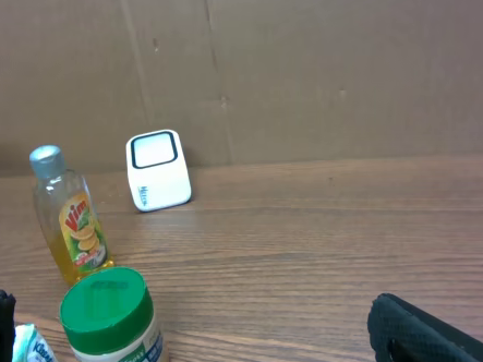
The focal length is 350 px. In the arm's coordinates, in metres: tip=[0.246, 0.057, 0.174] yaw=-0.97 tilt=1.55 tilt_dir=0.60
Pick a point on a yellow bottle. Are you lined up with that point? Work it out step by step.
Yellow bottle: pixel (67, 216)
Going straight down, the gripper lands: below the image
Offset right in the image ≈ -0.159 m
Offset up in the image ≈ 0.244 m
Image right, in the arm's axes = (cos(yaw), sin(yaw)) = (cos(-0.97), sin(-0.97)) = (0.565, -0.825)
Image up, in the arm's axes = (-sin(yaw), cos(yaw)) = (0.825, 0.565)
Move = offset right * image right + offset up * image up = -0.159 * (0.565, -0.825) + 0.244 * (0.825, 0.565) = (0.111, 0.269) m
Target = tip + move = (0.246, 0.057) + (0.111, 0.269) = (0.357, 0.326) m
Length of the move = sqrt(0.111^2 + 0.269^2) = 0.291 m
Lined up (within 0.02 m)? 0.291 >= 0.02, so no
